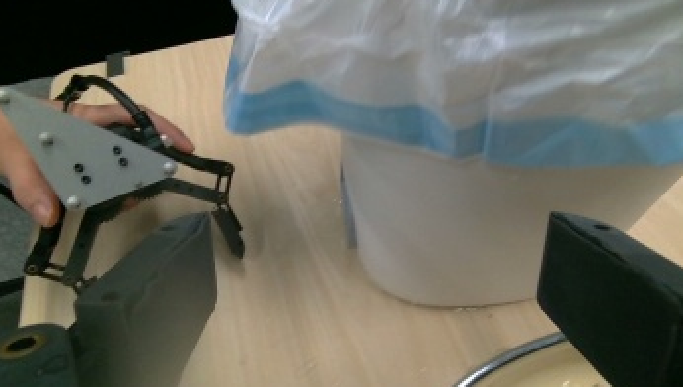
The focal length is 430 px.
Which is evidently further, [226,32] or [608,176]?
[226,32]

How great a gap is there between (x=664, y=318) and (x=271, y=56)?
132mm

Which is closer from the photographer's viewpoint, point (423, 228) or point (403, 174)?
point (403, 174)

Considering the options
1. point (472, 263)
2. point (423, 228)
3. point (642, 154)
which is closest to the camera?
point (642, 154)

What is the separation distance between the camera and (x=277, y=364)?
0.926ft

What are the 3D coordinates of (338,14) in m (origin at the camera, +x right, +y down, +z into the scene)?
(-0.001, -0.058, 0.142)

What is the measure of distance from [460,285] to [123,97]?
0.243 meters

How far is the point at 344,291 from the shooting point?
1.034 ft

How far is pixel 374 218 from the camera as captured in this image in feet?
0.811

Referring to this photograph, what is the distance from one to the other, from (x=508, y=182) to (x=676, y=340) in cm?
12.8

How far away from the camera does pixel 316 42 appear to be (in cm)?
14.9

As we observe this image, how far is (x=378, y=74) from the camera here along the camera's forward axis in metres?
0.150

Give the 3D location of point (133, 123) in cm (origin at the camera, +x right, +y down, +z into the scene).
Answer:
(-14.1, -4.7, 29.0)

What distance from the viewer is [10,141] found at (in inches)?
10.76

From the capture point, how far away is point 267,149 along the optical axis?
0.413 metres

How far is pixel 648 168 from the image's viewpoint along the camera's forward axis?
190 millimetres

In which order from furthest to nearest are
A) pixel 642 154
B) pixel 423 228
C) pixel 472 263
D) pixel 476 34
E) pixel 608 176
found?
pixel 472 263
pixel 423 228
pixel 608 176
pixel 642 154
pixel 476 34

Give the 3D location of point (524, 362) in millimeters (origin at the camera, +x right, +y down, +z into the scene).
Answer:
(68, 63, 158)

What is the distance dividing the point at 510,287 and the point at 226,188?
21.5 centimetres

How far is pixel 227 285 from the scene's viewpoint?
0.320 metres

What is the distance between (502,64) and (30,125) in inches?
9.06

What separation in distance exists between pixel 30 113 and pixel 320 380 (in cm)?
22.7
